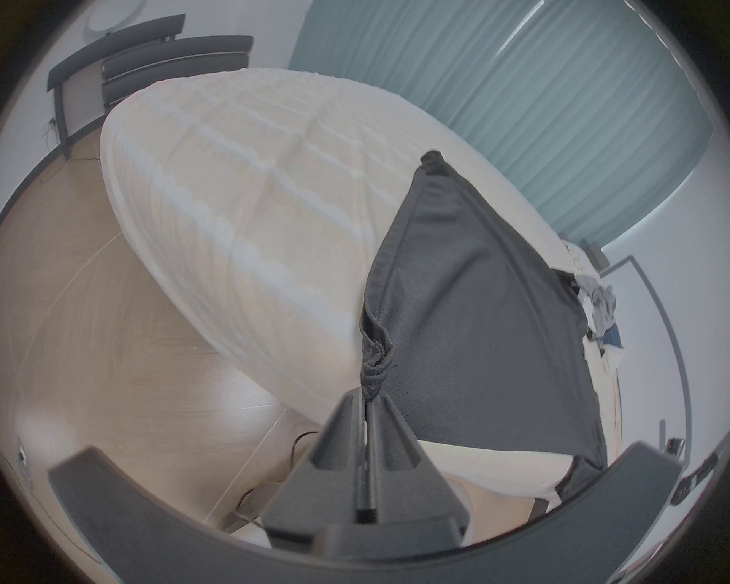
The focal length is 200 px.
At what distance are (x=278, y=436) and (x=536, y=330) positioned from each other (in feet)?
1.800

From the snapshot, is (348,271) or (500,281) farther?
(500,281)

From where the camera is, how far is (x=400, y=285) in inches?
5.83

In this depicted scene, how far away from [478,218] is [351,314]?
265mm

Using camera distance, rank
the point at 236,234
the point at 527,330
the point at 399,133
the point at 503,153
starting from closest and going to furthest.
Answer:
the point at 236,234
the point at 527,330
the point at 399,133
the point at 503,153

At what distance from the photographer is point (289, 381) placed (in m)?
0.148

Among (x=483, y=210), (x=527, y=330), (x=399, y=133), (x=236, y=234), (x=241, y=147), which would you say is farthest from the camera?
(x=399, y=133)

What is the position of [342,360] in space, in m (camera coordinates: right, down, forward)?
(-0.014, 0.045, 0.123)

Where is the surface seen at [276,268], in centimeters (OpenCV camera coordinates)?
(-5.8, -1.5, 12.2)

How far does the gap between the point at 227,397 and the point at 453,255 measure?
53.5cm

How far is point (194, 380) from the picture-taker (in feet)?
1.161

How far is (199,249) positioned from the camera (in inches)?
4.51

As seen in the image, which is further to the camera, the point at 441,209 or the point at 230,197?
the point at 441,209

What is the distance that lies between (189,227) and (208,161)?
2.93 inches

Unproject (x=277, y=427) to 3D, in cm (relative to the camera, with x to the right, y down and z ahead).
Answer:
(-20.4, 32.1, 38.3)

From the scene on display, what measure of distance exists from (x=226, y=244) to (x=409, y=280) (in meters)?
0.138

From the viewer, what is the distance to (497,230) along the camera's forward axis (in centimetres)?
27.4

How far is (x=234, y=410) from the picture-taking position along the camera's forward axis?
36.4 centimetres

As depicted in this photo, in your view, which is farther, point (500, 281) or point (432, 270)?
point (500, 281)

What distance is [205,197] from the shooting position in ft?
0.387

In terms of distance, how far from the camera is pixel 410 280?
0.155m

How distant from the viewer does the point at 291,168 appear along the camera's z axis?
0.534 ft

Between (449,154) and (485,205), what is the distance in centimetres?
29.0
